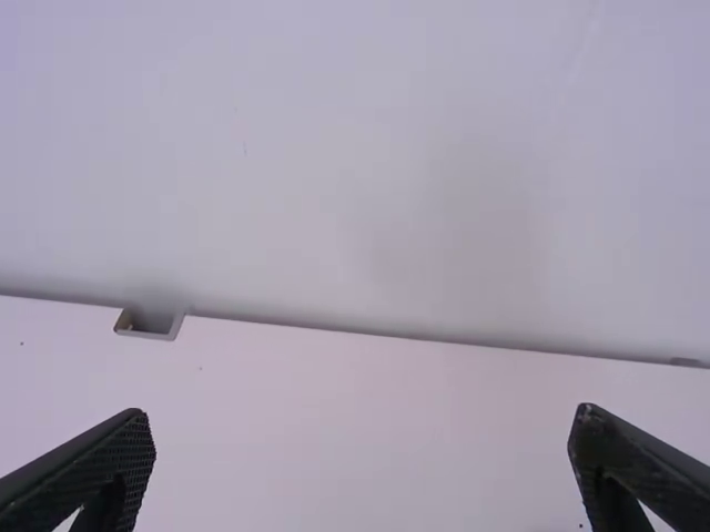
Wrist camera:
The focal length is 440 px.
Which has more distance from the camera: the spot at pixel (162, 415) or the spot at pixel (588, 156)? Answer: the spot at pixel (162, 415)
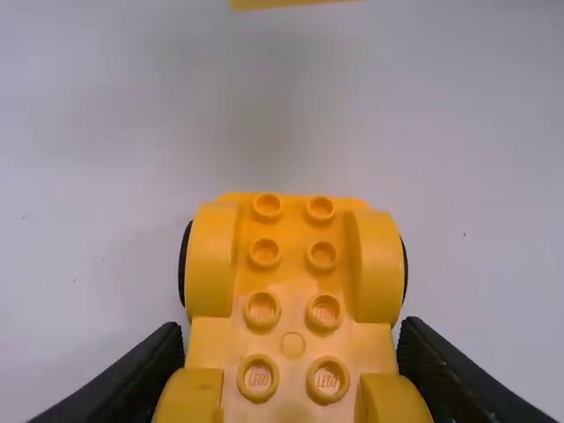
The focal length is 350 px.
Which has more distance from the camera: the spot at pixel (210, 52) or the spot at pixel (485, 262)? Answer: the spot at pixel (210, 52)
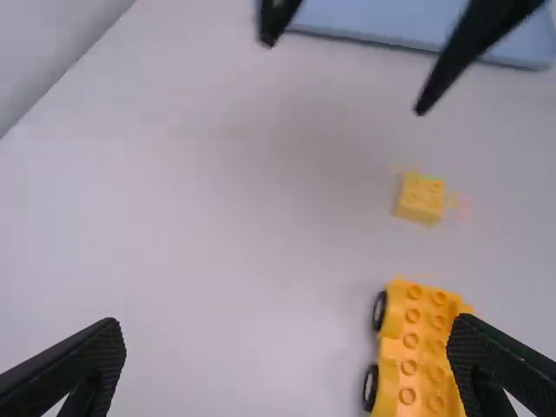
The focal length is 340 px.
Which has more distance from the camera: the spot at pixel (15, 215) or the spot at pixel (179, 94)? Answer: the spot at pixel (179, 94)
